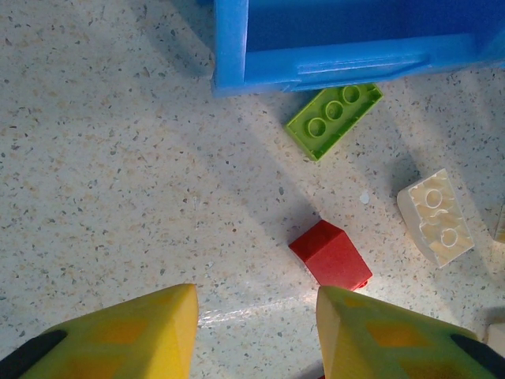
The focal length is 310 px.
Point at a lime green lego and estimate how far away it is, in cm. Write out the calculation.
Location: (337, 108)
Opposite edges: (317, 95), (350, 129)
Span in the image = √((350 - 317)² + (129 - 95)²) = 47 px
True span ≈ 3.0 cm
Depth = focal length · true span / span in the image = 310 · 3.0 / 47 = 19.8 cm
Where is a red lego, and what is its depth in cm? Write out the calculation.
Location: (325, 248)
Opposite edges: (309, 230), (356, 287)
Span in the image = √((356 - 309)² + (287 - 230)²) = 74 px
True span ≈ 4.7 cm
Depth = focal length · true span / span in the image = 310 · 4.7 / 74 = 19.7 cm
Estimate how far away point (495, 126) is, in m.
0.237
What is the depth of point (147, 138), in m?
0.189
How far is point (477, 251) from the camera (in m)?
0.249
